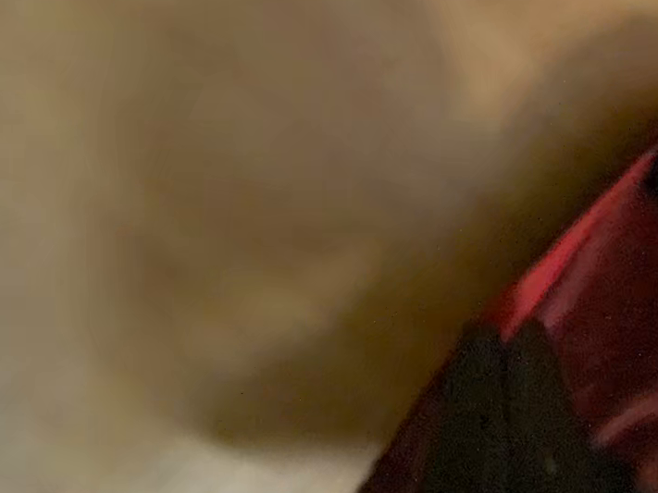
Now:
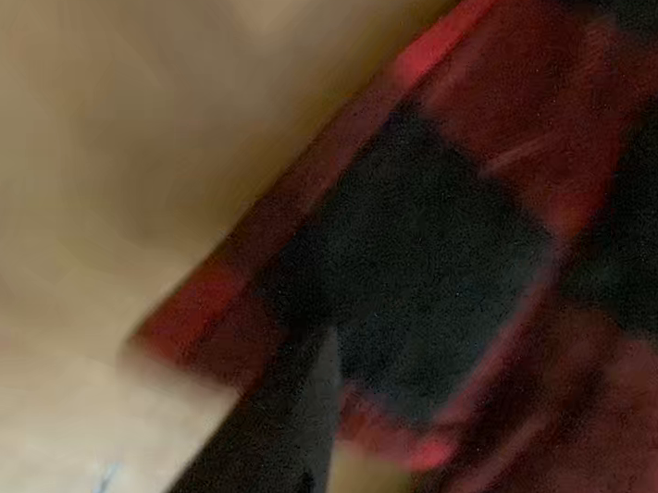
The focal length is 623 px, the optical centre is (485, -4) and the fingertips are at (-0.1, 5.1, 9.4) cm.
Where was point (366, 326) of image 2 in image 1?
out of view
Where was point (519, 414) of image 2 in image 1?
out of view
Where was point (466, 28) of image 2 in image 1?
[559, 269]
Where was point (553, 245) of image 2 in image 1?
out of view
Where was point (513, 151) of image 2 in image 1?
[622, 416]
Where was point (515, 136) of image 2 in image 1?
[623, 396]
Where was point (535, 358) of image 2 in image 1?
out of view
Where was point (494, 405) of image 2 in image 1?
out of view
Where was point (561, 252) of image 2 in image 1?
out of view
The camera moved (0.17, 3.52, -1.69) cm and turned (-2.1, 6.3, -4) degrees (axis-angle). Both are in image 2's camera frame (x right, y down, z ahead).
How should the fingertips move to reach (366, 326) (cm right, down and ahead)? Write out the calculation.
Same point in image 1: out of view, so can't triangulate
Estimated depth ≈ 10.4 cm
Right of the camera ≈ -2.0 cm
Down from the camera ≈ 5.2 cm
From the fingertips = (right, down, depth) - fingertips = (-2.0, 5.2, 10.4) - (-0.1, 5.1, 9.4) = (-1.9, 0.1, 1.0) cm
Would closing now pinch that exact spot? maybe
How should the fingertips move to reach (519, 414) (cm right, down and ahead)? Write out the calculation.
Same point in image 1: out of view, so can't triangulate
Estimated depth ≈ 10.9 cm
Right of the camera ≈ 0.6 cm
Down from the camera ≈ 6.9 cm
From the fingertips = (right, down, depth) - fingertips = (0.6, 6.9, 10.9) - (-0.1, 5.1, 9.4) = (0.7, 1.8, 1.5) cm
Would closing now pinch that exact spot? no
